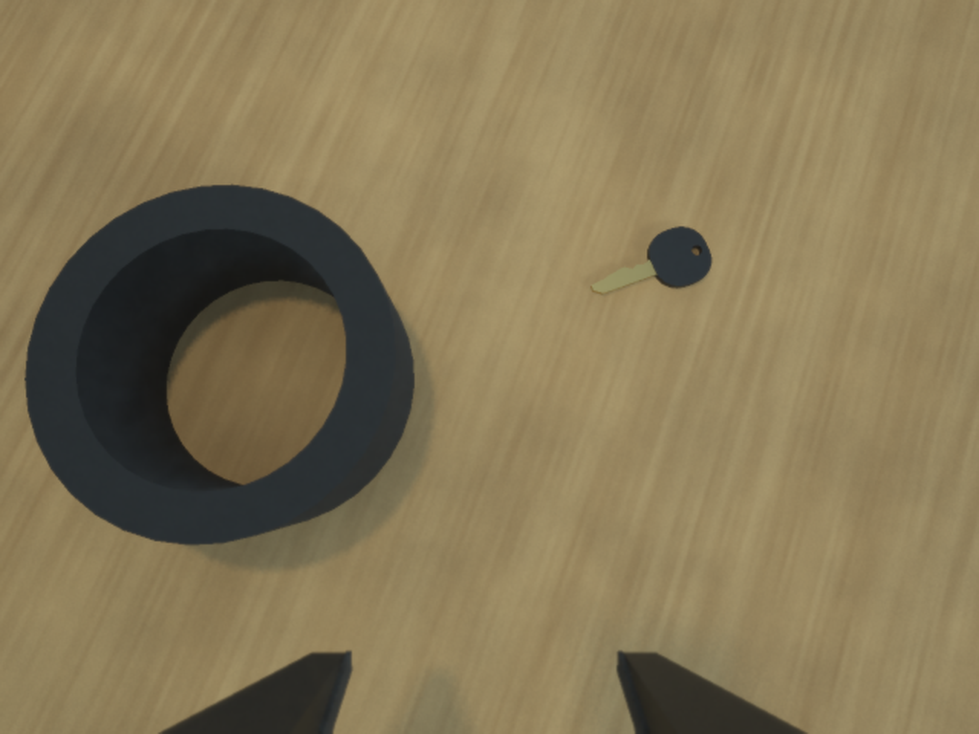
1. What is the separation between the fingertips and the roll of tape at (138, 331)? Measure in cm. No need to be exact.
15
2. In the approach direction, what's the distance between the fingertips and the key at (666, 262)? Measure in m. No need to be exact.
0.12
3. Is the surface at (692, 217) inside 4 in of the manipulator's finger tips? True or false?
false
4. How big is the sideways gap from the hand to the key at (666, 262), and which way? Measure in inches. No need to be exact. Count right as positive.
3
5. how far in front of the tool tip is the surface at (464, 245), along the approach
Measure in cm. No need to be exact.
13
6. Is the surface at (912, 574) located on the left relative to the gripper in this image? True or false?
false
